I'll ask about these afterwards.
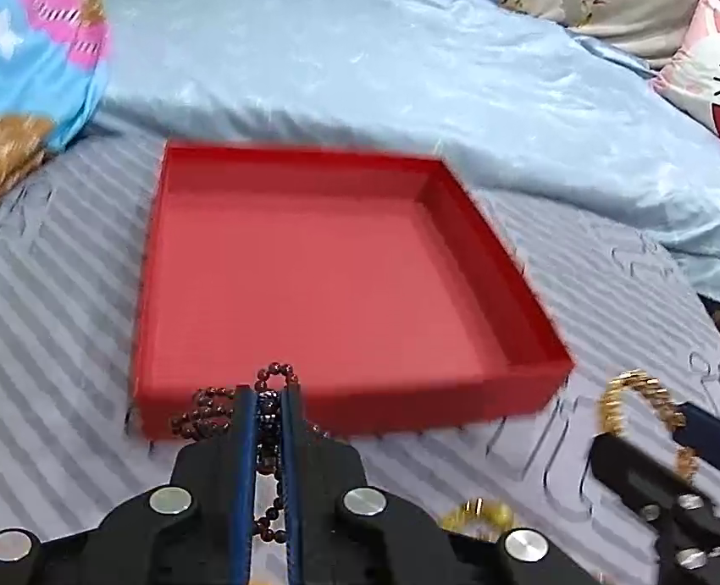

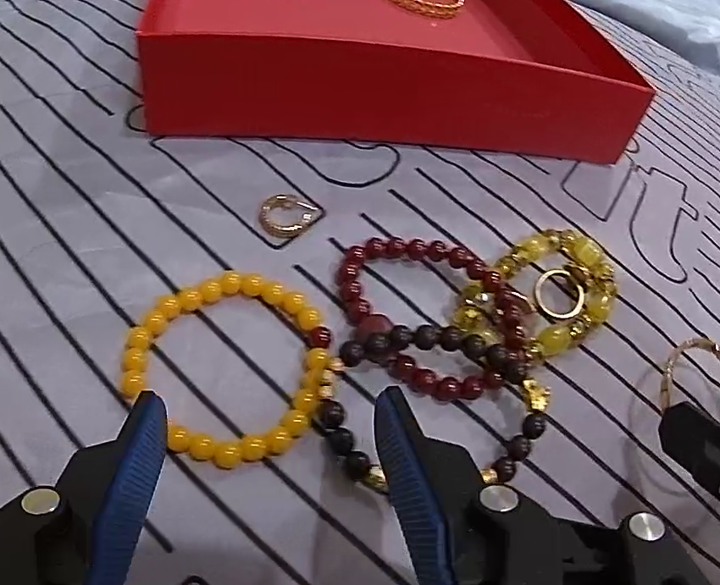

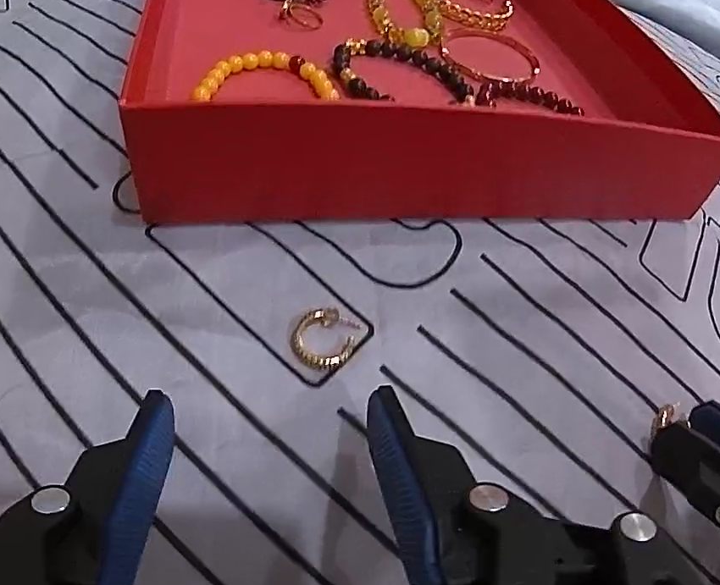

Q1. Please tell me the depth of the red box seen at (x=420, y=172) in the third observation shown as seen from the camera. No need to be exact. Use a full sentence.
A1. The camera is 156 millimeters from the red box seen at (x=420, y=172) in the third observation shown.

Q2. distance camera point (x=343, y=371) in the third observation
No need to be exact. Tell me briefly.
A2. Estimated at 145 millimeters.

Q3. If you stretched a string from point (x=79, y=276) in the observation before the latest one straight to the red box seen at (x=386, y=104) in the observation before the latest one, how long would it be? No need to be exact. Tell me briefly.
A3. They're about 135 millimeters apart.

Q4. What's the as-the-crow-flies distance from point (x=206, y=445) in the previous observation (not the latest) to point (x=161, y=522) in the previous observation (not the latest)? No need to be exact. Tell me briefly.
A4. It's about 25 millimeters.

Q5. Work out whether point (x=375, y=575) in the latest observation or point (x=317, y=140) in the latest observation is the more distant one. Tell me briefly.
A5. Point (x=317, y=140) in the latest observation, by depth.

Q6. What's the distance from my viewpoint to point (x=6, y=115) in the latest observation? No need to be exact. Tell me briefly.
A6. Maybe 174 millimeters.

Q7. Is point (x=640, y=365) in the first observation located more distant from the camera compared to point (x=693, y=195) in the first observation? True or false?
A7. false

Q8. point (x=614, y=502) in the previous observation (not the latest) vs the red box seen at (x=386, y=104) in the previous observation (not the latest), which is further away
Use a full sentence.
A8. The red box seen at (x=386, y=104) in the previous observation (not the latest) is further.

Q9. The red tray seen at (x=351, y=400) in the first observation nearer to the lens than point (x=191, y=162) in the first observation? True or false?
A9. true

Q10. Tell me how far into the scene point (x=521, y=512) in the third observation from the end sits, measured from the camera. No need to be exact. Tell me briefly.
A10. Around 265 millimeters.

